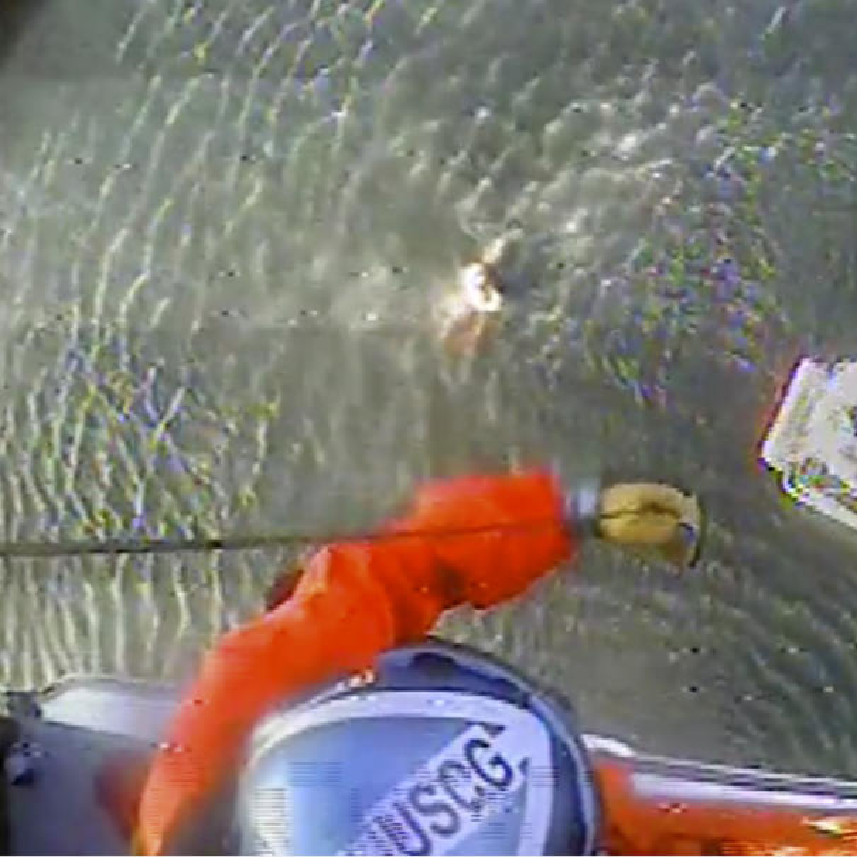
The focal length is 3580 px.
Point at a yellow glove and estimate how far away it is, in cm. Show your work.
Position in the image: (651, 521)
Edges: (598, 501), (700, 538)
Apparent size = sqrt((700 - 598)^2 + (538 - 501)^2) = 109 px
Actual size: about 14.0 cm
Depth = focal length * actual size / apparent size = 3580 * 14.0 / 109 = 459.8 cm
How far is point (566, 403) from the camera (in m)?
5.469
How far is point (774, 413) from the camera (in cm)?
547.1
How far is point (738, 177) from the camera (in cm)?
556.2
